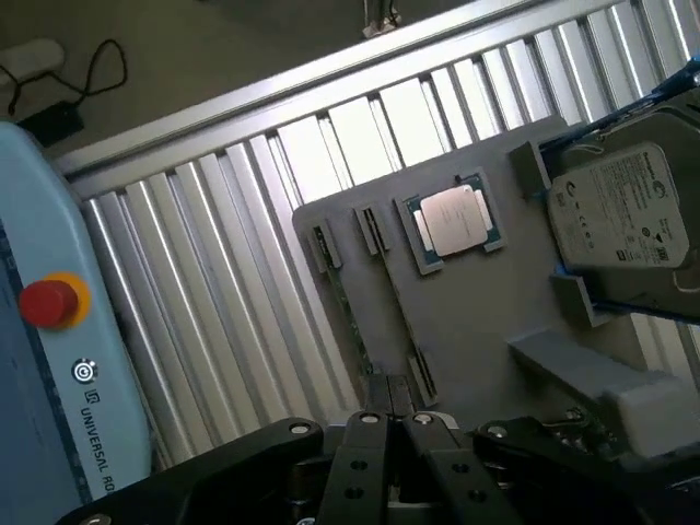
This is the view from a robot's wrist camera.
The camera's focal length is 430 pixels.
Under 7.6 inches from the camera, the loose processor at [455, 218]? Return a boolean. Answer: false
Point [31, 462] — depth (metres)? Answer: The camera is 0.292 metres from point [31, 462].
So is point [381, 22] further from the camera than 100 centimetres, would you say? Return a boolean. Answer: false
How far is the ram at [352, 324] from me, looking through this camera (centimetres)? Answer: 31.4 centimetres from the camera.
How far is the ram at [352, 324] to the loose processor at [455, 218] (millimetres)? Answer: ~105 millimetres
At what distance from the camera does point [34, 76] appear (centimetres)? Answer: 112.7 centimetres from the camera.
